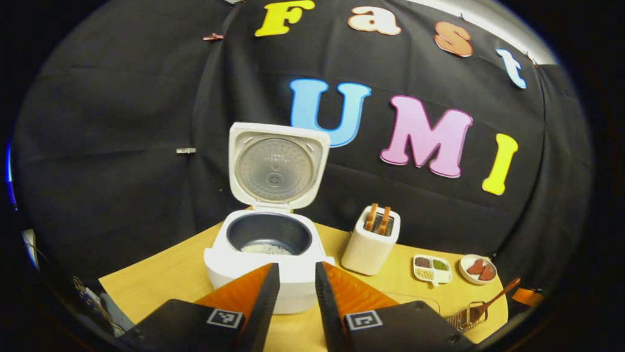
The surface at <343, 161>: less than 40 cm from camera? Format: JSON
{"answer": false}
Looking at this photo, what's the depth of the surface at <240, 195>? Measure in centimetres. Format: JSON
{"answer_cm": 49.7}
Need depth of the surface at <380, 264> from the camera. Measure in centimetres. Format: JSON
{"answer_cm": 47.4}
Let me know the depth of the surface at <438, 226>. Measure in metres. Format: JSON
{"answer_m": 0.680}
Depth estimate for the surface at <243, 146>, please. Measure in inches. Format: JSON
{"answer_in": 17.5}
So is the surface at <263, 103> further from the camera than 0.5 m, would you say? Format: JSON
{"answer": true}
